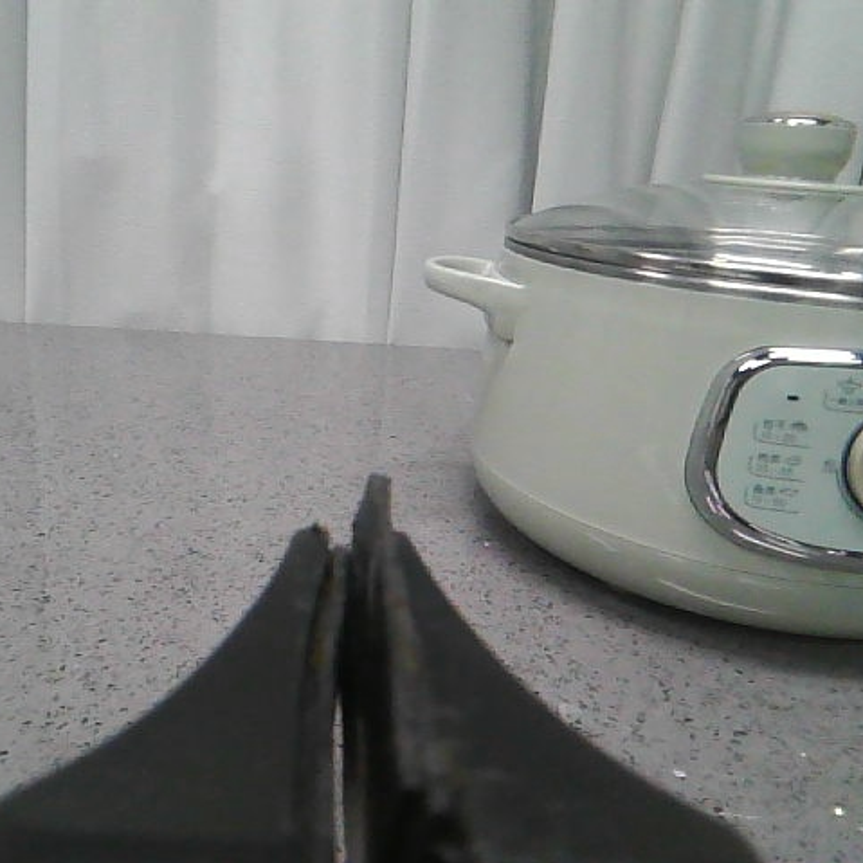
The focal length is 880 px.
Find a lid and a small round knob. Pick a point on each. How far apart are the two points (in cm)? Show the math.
Lid: pixel (773, 253), depth ≈ 30.8 cm
Small round knob: pixel (781, 145), depth ≈ 37.2 cm
Offset in the image plane ≈ 6.4 cm
Depth offset = 37.2 − 30.8 = 6.4 cm
Total distance = √(offset in the image plane² + depth offset²) = √(6.4² + 6.4²) = 9.1 cm
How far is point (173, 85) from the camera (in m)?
0.722
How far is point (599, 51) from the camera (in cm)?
72.1
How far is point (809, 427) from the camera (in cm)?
29.1
